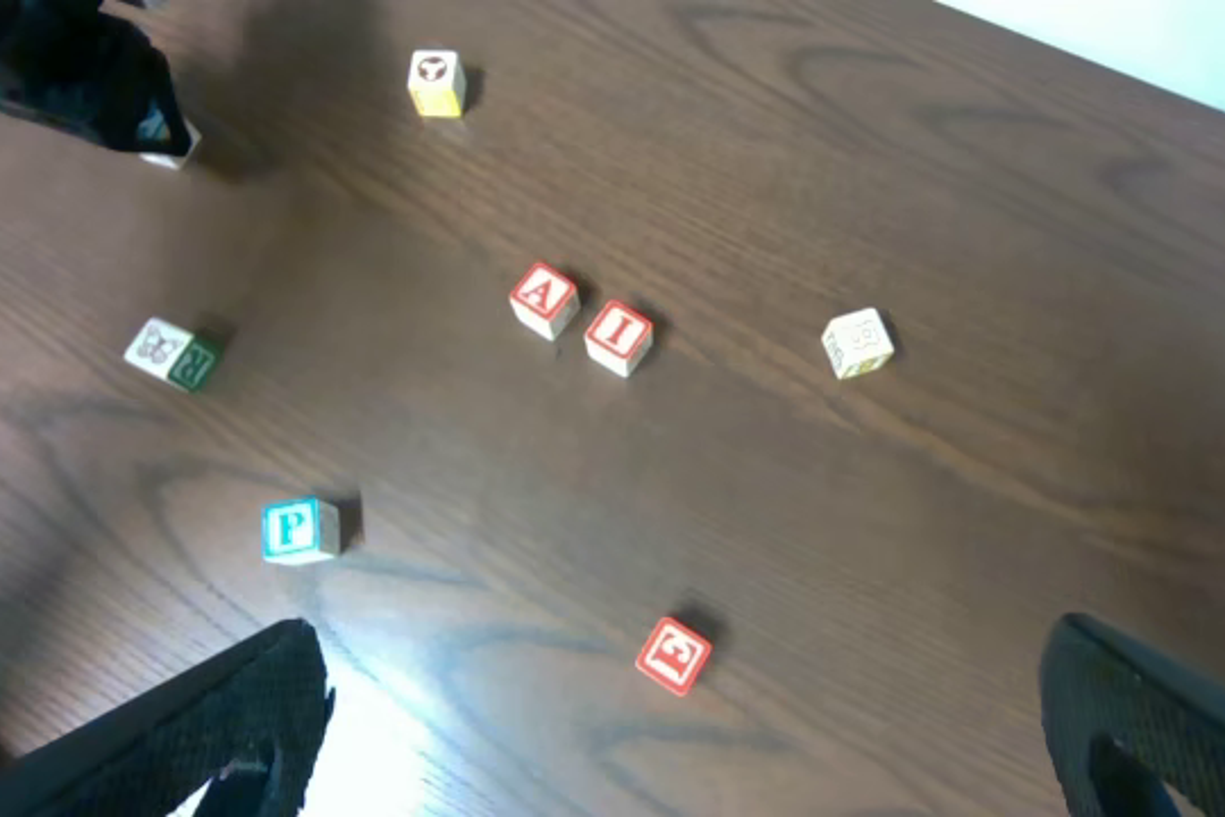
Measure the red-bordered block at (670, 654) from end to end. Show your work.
Actual size: about 3.2 cm
Endpoints: (647, 640), (699, 672)
Apparent size = sqrt((699 - 647)^2 + (672 - 640)^2) = 61 px
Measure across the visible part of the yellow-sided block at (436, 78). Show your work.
Actual size: about 4.3 cm
Endpoints: (436, 51), (436, 116)
Apparent size = 116 - 51 = 65 px
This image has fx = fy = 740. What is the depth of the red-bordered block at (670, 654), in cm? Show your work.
Distance = focal length * actual size / apparent size = 740 * 3.2 / 61 = 38.8 cm
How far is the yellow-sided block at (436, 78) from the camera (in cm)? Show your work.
Distance = focal length * actual size / apparent size = 740 * 4.3 / 65 = 49.0 cm
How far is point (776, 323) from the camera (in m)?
0.476
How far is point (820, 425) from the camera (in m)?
0.456
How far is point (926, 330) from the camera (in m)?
0.477
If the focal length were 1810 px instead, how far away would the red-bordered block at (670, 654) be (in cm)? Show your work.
Distance = focal length * actual size / apparent size = 1810 * 3.2 / 61 = 95.0 cm
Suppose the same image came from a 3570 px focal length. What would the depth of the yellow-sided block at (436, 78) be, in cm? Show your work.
Distance = focal length * actual size / apparent size = 3570 * 4.3 / 65 = 236.2 cm
